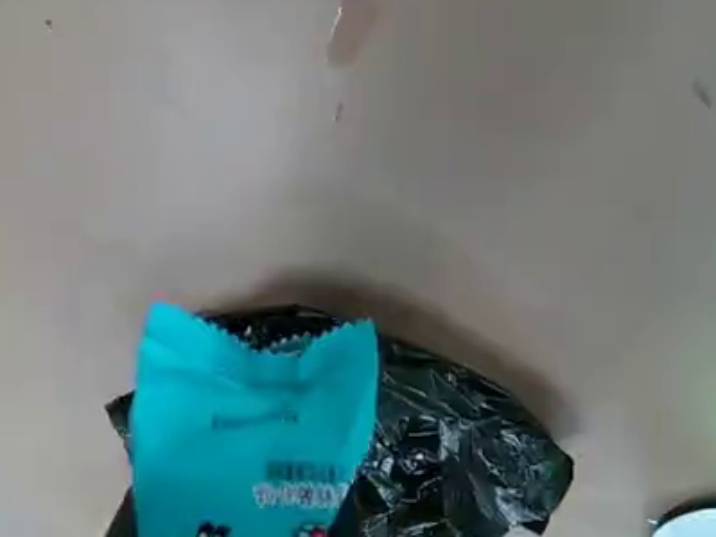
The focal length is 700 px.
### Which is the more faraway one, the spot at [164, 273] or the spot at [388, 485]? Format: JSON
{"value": "spot at [388, 485]"}

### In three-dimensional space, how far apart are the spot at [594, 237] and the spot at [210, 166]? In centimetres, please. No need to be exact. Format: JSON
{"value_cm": 27}

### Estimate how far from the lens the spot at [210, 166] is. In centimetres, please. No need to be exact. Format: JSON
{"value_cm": 49}

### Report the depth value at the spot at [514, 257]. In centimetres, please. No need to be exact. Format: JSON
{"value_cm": 52}

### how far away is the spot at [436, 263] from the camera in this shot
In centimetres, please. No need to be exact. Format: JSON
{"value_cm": 53}

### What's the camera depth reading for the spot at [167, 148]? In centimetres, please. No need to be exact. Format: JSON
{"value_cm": 48}

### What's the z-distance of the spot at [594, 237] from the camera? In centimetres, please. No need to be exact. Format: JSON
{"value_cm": 50}

